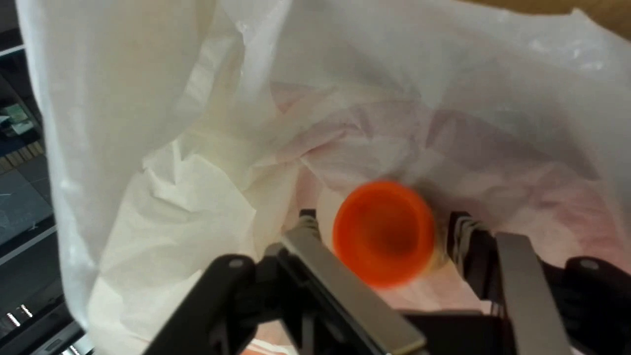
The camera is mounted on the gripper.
The z-distance from the camera to the spot at [555, 174] is 15 cm.
The distance from the camera to the spot at [291, 275] is 11 cm.
The difference in camera distance, the spot at [479, 273] minus the spot at [225, 265], is 3 cm.
A string stretched from the spot at [583, 309] to the spot at [225, 265] would measure 11 cm.
